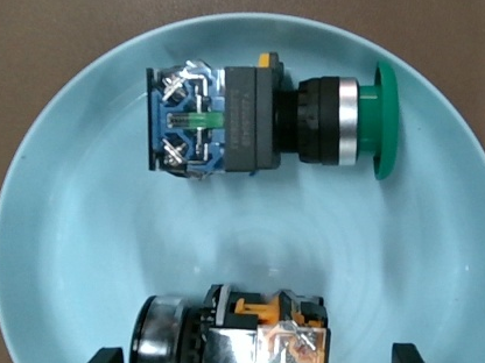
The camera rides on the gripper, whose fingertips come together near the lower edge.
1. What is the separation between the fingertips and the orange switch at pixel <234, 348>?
1.7 cm
